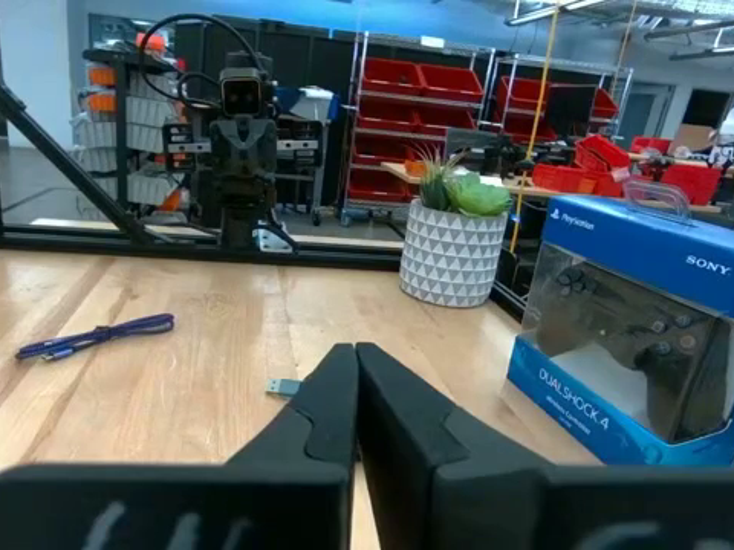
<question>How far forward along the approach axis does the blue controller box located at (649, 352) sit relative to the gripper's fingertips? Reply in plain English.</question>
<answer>Moving straight along its axis, the tool tip reaches the level of the blue controller box located at (649, 352) after 21.3 centimetres.</answer>
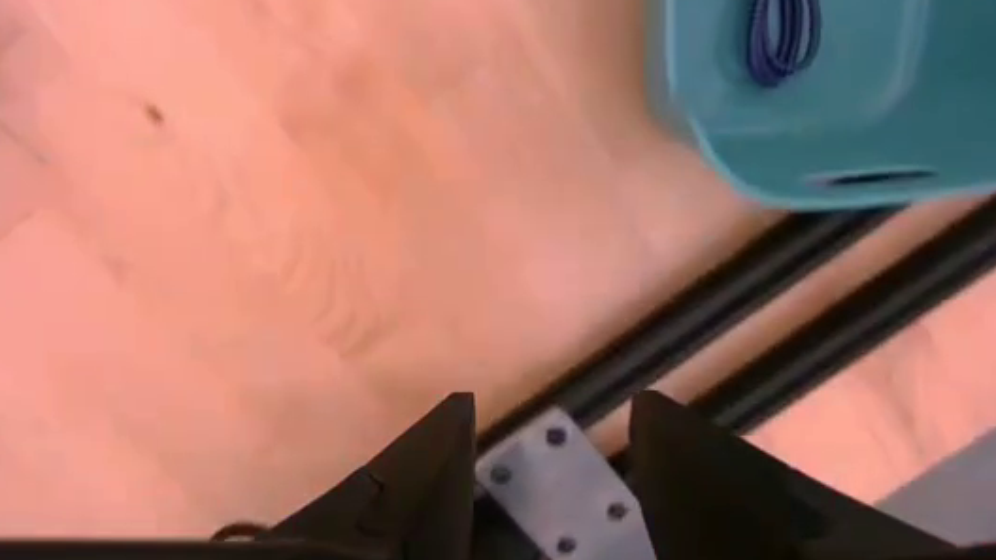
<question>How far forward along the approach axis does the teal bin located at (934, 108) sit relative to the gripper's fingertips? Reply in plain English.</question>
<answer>Moving straight along its axis, the tool tip reaches the level of the teal bin located at (934, 108) after 14.6 centimetres.</answer>
